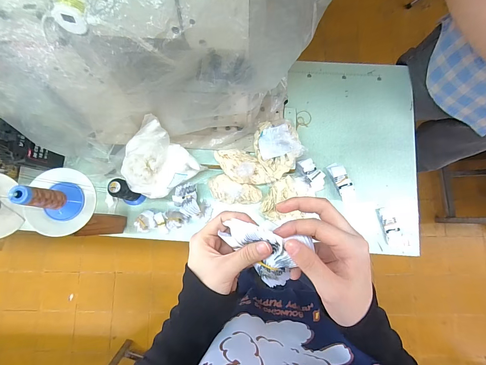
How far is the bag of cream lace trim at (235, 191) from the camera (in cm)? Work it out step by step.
Endpoints: (209, 181), (259, 201)
Actual size ≈ 14.2 cm
Size in the image = sqrt((259 - 209)^2 + (201 - 181)^2) = 54 px
Focal length ≈ 260 px
Distance = focal length * actual size / size in the image = 260 * 14.2 / 54 = 68.4 cm
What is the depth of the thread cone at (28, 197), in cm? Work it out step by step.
Endpoints: (9, 199), (85, 199)
Actual size ≈ 12.6 cm
Size in the image = 85 - 9 = 76 px
Distance = focal length * actual size / size in the image = 260 * 12.6 / 76 = 43.1 cm
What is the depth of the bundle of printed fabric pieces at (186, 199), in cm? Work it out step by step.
Endpoints: (188, 182), (188, 216)
Actual size ≈ 8.9 cm
Size in the image = 216 - 182 = 34 px
Distance = focal length * actual size / size in the image = 260 * 8.9 / 34 = 68.1 cm
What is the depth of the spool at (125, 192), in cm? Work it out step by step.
Endpoints: (110, 181), (139, 204)
Actual size ≈ 9.5 cm
Size in the image = sqrt((139 - 110)^2 + (204 - 181)^2) = 37 px
Distance = focal length * actual size / size in the image = 260 * 9.5 / 37 = 66.8 cm
